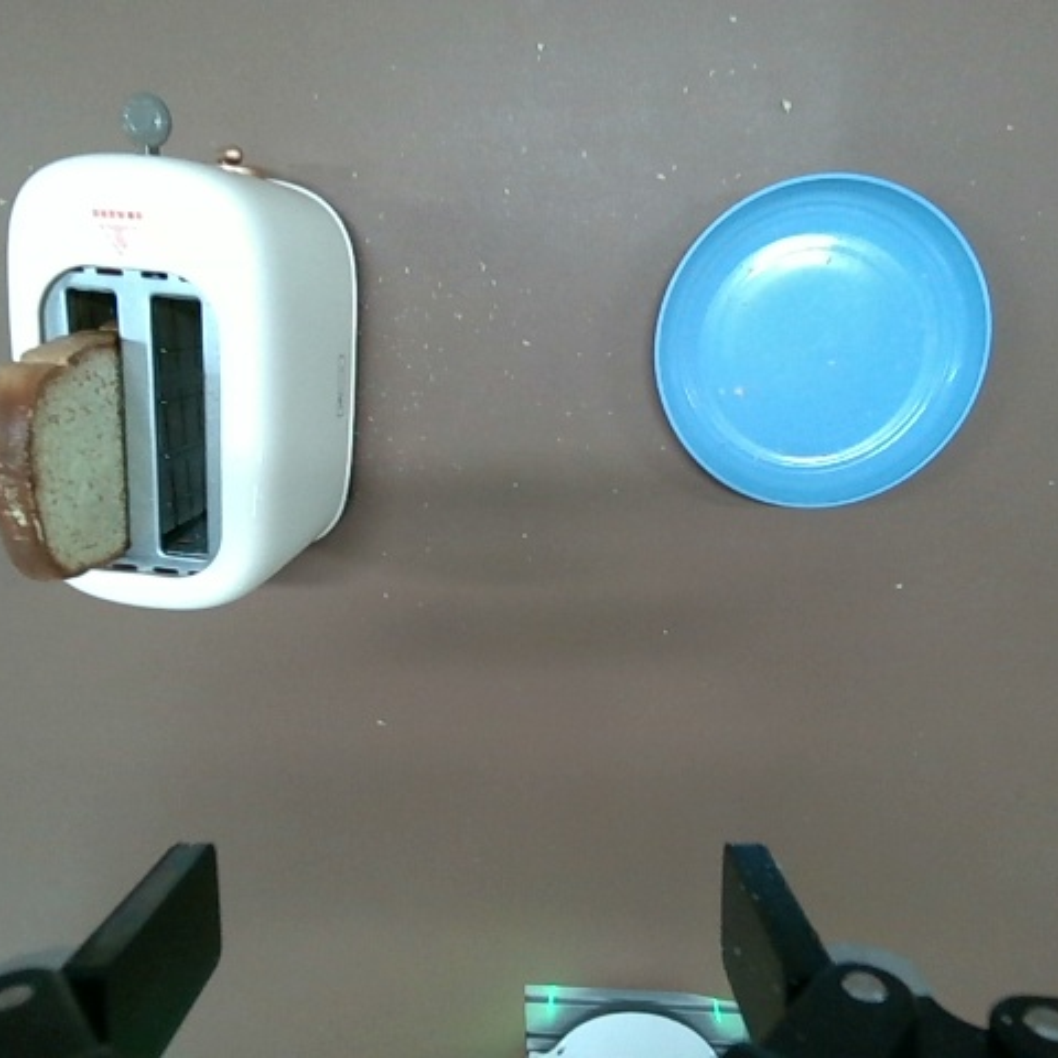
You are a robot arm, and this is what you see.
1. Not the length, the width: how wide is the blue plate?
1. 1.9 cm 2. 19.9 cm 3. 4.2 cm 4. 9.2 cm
2. 19.9 cm
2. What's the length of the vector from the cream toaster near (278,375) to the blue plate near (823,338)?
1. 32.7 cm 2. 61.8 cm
1. 32.7 cm
